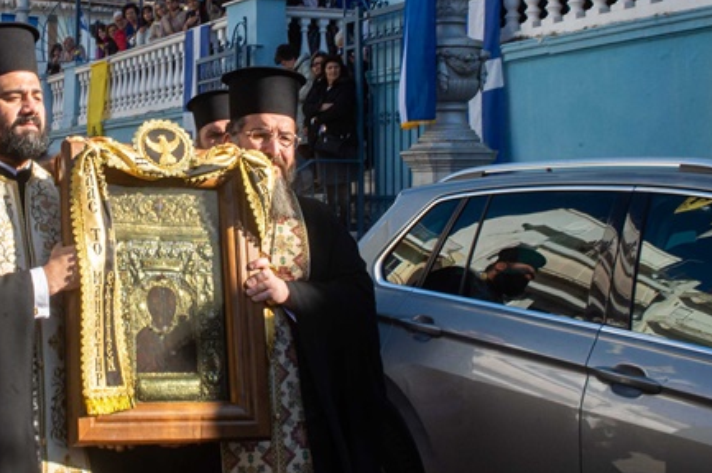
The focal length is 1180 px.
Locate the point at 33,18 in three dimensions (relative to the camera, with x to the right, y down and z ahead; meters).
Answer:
(-7.71, -5.20, 27.73)

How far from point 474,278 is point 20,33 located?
6.10ft

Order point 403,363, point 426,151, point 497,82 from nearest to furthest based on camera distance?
1. point 403,363
2. point 426,151
3. point 497,82

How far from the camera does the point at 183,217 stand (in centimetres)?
324

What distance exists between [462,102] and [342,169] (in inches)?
155

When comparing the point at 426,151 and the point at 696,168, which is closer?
the point at 696,168

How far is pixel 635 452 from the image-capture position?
3409 mm

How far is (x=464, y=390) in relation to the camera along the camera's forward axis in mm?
4052

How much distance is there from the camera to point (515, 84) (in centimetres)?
997

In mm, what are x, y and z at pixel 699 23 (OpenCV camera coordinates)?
(2355, -1462, 8152)

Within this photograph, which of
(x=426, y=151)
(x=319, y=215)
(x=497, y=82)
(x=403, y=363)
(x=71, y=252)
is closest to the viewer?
(x=71, y=252)

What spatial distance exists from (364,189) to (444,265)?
697cm

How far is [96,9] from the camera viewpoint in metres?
29.1

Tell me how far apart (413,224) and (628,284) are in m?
1.18

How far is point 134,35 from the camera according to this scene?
17997 mm

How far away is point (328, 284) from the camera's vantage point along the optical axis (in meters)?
3.47

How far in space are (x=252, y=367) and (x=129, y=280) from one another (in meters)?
0.41

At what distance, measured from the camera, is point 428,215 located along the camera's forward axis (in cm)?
463

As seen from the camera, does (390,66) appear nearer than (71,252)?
No

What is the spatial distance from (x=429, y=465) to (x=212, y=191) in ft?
4.79

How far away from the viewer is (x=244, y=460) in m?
3.33

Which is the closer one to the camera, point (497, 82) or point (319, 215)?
point (319, 215)

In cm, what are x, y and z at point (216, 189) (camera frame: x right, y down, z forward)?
(-39, -13, 329)
